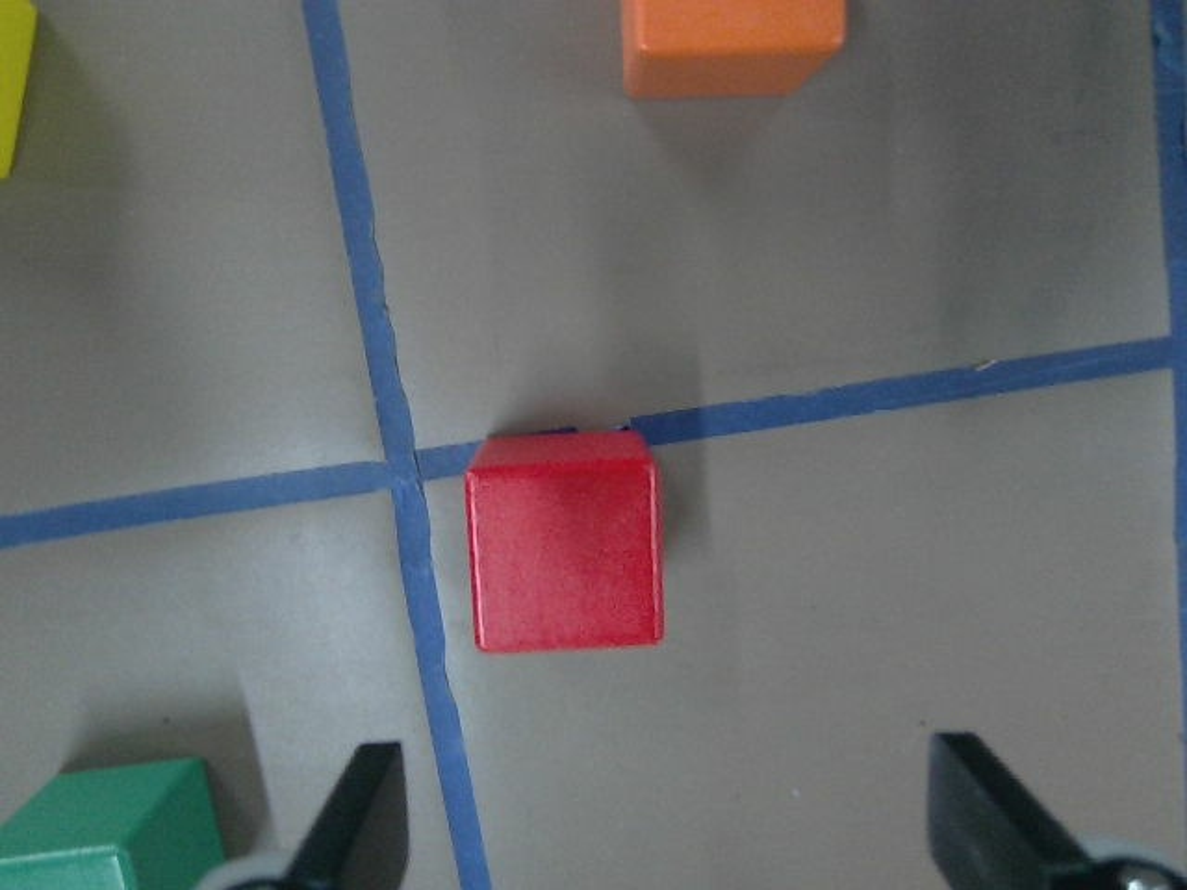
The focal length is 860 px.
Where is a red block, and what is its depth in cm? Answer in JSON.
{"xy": [562, 508], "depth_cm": 21.5}
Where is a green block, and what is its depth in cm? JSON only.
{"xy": [130, 826], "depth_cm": 23.7}
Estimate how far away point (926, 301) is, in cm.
25.9
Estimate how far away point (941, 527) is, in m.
0.270
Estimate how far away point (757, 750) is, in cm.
28.0
